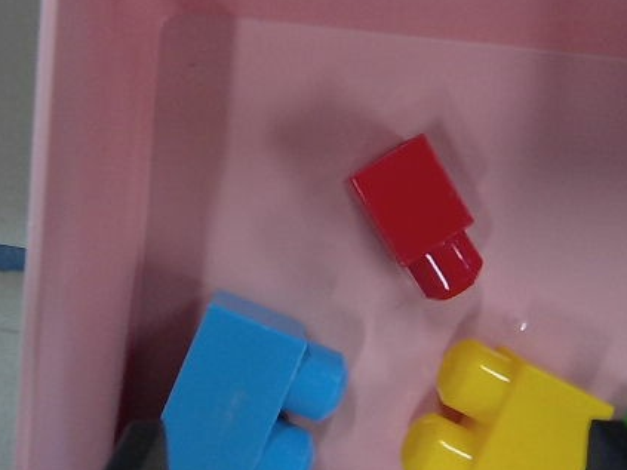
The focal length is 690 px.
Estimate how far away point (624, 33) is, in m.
0.269
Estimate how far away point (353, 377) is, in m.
0.297
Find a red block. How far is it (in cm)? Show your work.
Position in the image: (415, 214)
Edges: (383, 155), (464, 290)
Apparent span = sqrt((464 - 383)**2 + (290 - 155)**2) = 157 px
True span ~ 6.3 cm
Distance from the camera = focal length * true span / apparent span = 690 * 6.3 / 157 = 27.7 cm
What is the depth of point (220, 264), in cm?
29.3
